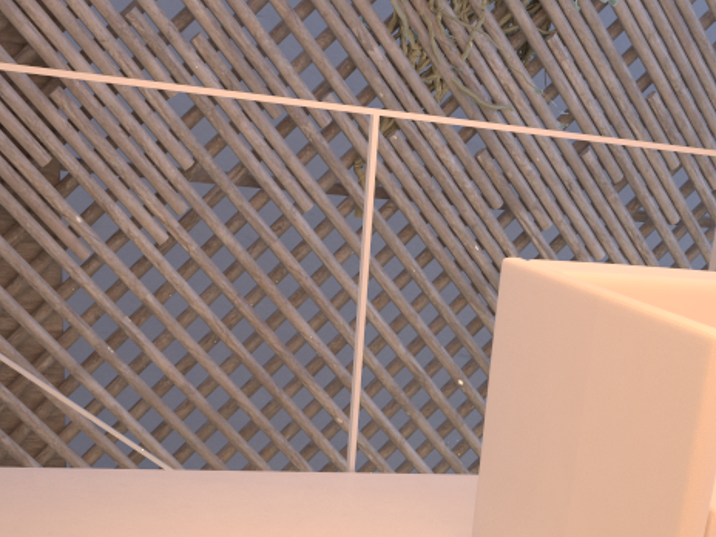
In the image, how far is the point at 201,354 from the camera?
3231 millimetres

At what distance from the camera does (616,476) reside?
1.17 m

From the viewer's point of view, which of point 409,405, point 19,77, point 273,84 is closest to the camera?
point 19,77

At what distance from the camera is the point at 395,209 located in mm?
3432

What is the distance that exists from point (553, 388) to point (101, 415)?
3547 millimetres

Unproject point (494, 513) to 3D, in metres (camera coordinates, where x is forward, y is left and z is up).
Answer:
(1.47, -0.16, -0.28)

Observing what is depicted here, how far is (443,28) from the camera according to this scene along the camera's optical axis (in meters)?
3.35

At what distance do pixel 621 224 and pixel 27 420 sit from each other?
1654 mm

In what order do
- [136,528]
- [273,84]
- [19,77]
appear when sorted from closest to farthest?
[136,528], [19,77], [273,84]

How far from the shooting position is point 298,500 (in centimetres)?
169

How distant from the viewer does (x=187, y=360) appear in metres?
3.28

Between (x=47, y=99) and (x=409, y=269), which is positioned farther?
(x=409, y=269)

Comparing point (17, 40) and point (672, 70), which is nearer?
point (17, 40)

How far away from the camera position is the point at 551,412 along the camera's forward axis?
1.33 m

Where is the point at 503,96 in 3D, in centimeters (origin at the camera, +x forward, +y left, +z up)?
(343, -37, 41)

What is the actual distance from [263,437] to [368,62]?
1.92 metres

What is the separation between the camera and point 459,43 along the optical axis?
3.38 meters

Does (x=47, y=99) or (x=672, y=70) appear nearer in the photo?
(x=47, y=99)

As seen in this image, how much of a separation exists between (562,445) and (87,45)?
203 cm

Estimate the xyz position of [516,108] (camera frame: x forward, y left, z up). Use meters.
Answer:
(3.47, -0.41, 0.38)

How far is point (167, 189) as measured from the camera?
316cm

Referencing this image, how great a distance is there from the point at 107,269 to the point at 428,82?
65.8 inches

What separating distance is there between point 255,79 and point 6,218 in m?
0.64
